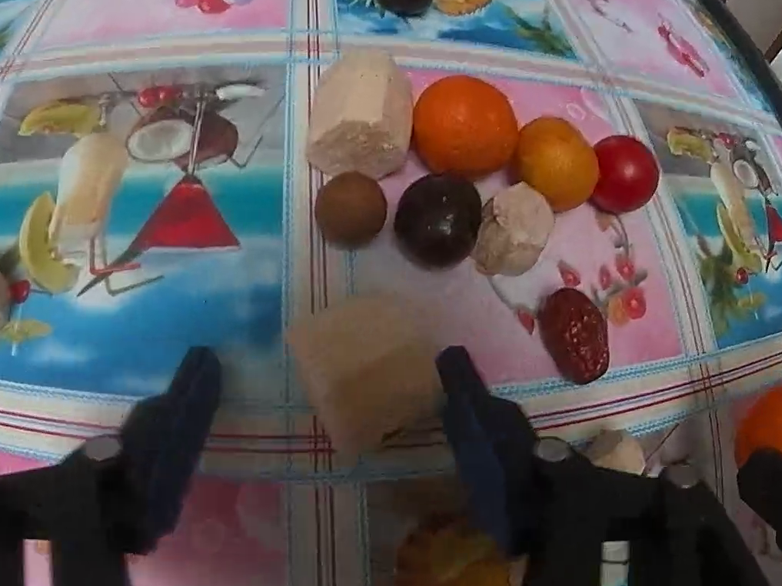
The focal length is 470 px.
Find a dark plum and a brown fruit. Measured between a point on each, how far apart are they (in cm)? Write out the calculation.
Dark plum: at (438, 220), depth ≈ 13.1 cm
Brown fruit: at (350, 210), depth ≈ 13.2 cm
Gap in the image plane ≈ 2.5 cm
Depth gap = 13.2 - 13.1 = 0.1 cm
Distance = sqrt(gap in the image plane^2 + depth gap^2) = sqrt(2.5^2 + 0.1^2) = 2.5 cm
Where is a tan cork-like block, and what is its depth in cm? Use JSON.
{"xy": [371, 377], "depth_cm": 9.5}
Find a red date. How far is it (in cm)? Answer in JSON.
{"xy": [575, 335], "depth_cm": 12.2}
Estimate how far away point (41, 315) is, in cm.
12.8
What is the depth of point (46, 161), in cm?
15.4
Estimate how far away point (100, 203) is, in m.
0.147
